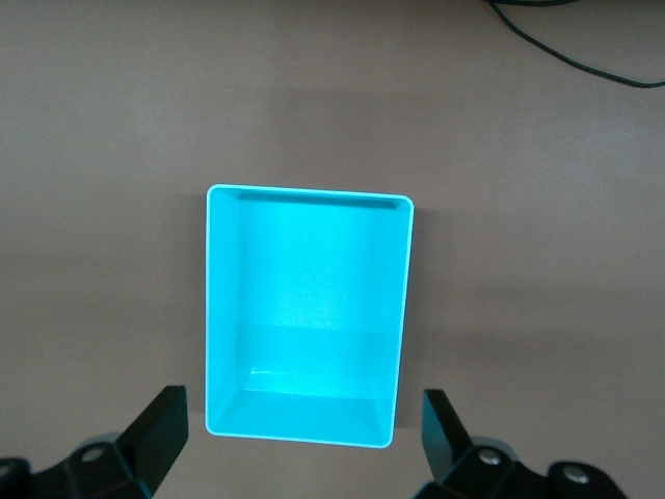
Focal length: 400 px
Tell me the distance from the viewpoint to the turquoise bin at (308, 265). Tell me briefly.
About 572 millimeters from the camera.

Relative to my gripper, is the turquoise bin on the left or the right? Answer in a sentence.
I'm going with left.

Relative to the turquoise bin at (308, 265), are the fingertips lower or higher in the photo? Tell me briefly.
The fingertips are lower in the photo.

